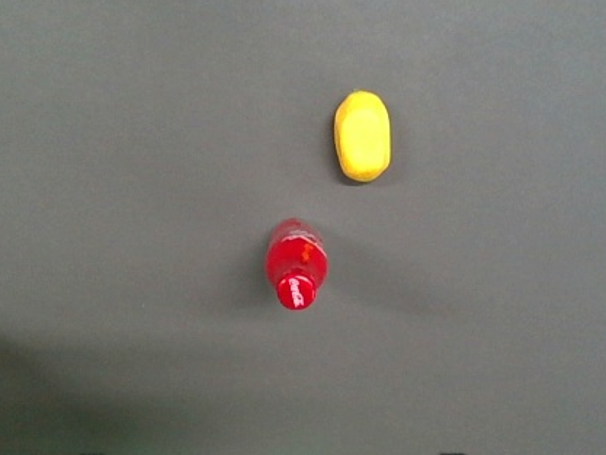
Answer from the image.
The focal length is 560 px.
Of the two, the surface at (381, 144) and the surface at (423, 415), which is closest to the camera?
The nearer one is the surface at (381, 144).
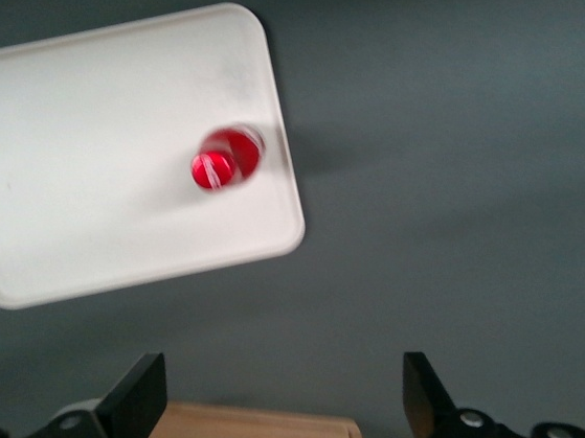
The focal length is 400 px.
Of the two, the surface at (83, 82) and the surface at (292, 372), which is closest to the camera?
The nearer one is the surface at (83, 82).
